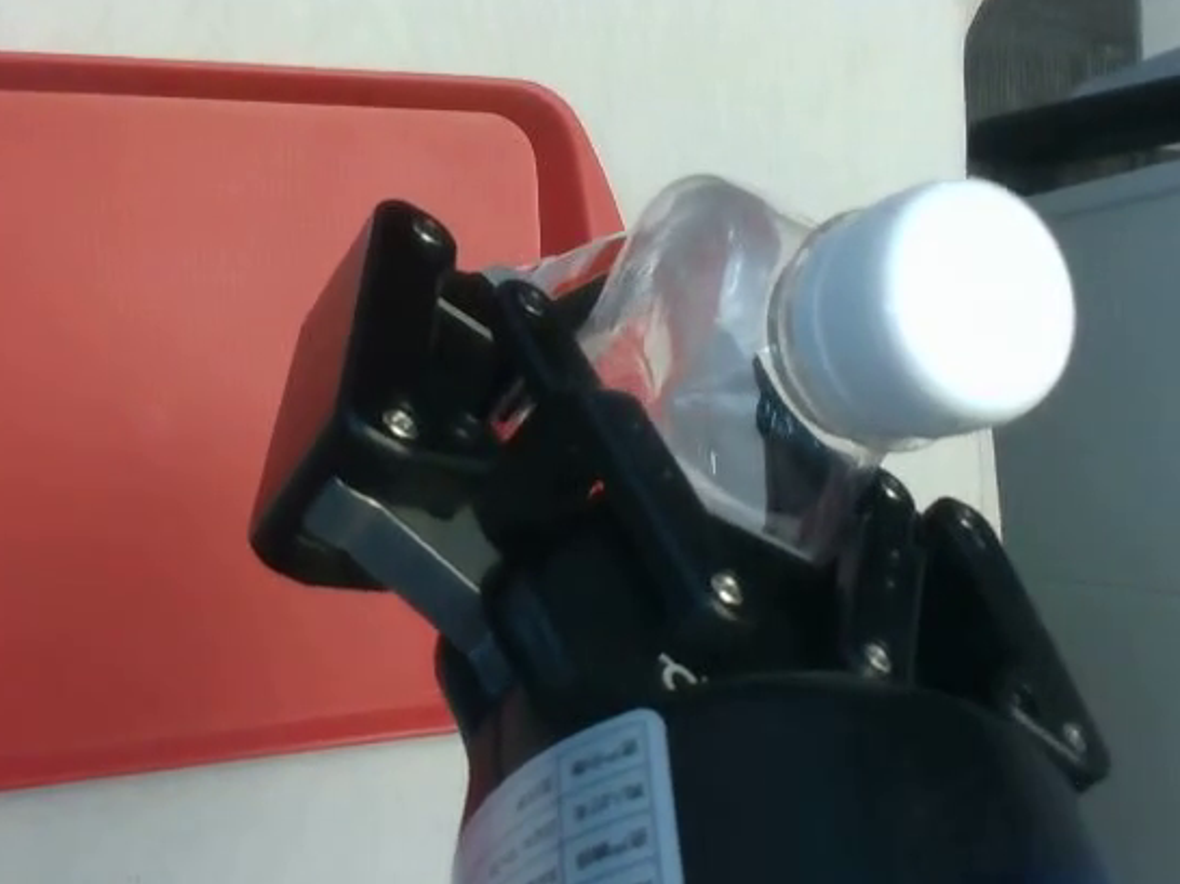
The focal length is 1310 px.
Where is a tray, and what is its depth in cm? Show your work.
Position in the image: (78, 383)
Endpoints: (209, 65), (209, 761)
Size in the image = 761 − 65 = 696 px
Real size ≈ 26.2 cm
Depth = focal length × real size / size in the image = 1310 × 26.2 / 696 = 49.3 cm
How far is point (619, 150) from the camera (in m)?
0.56
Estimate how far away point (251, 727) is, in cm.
51.4
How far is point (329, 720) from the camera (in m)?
0.52
